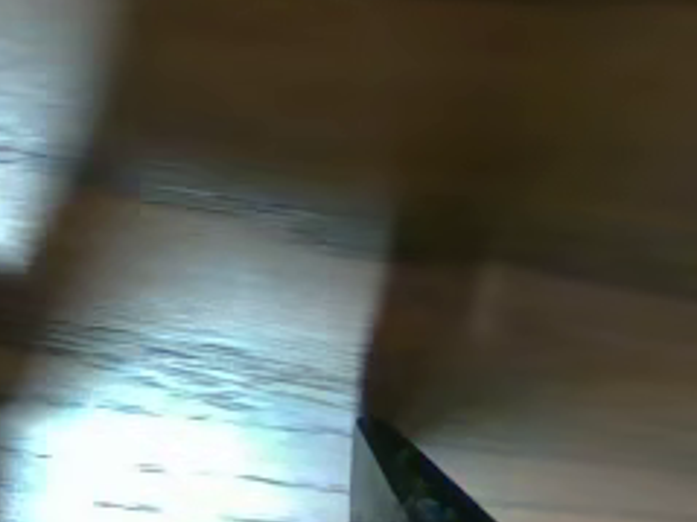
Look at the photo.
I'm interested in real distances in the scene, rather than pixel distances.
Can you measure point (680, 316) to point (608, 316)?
My estimate is 7 mm.
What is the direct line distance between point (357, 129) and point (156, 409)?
About 38 mm.
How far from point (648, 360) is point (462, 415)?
About 19 mm.
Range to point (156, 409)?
Estimated at 103 mm.
